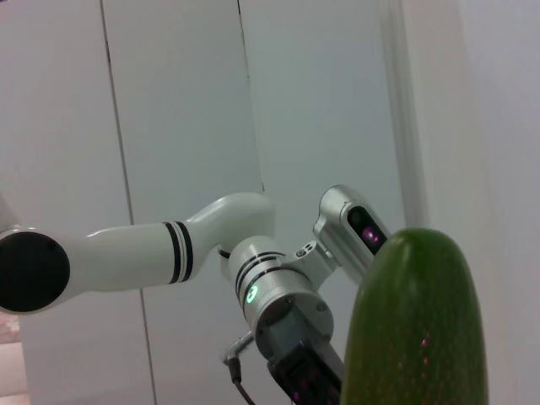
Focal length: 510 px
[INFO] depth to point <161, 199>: 1.435 metres
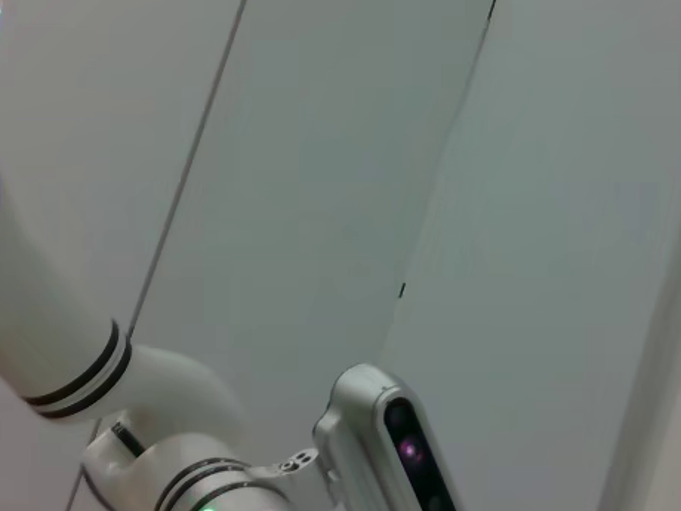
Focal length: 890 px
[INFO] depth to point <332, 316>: 1.325 metres
